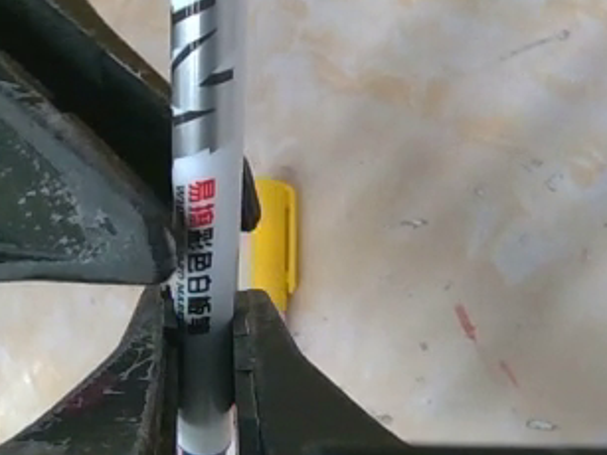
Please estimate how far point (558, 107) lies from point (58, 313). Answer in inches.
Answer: 7.9
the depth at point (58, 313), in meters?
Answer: 0.300
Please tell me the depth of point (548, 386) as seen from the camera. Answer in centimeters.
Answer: 19.0
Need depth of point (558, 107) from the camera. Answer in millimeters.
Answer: 200
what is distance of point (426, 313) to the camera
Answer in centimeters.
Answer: 21.2
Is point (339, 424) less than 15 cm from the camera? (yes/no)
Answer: yes
